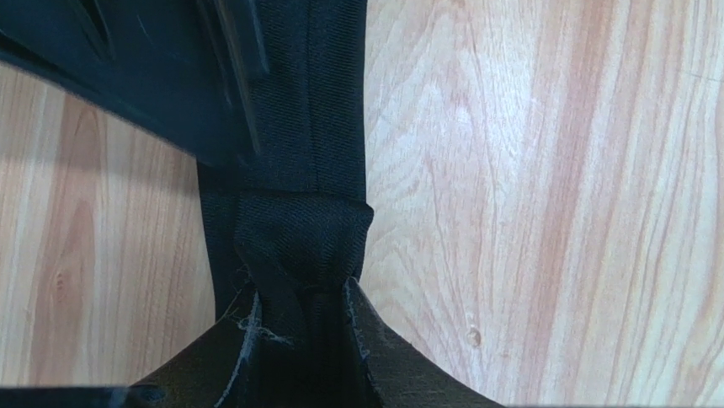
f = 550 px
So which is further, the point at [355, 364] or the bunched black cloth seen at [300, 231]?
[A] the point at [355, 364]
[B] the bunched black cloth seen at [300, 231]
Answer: [B]
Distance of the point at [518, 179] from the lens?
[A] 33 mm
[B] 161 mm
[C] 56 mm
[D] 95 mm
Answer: [B]
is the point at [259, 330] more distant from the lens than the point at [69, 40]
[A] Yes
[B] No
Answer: [A]
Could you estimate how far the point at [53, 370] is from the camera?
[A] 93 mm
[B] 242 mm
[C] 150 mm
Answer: [C]
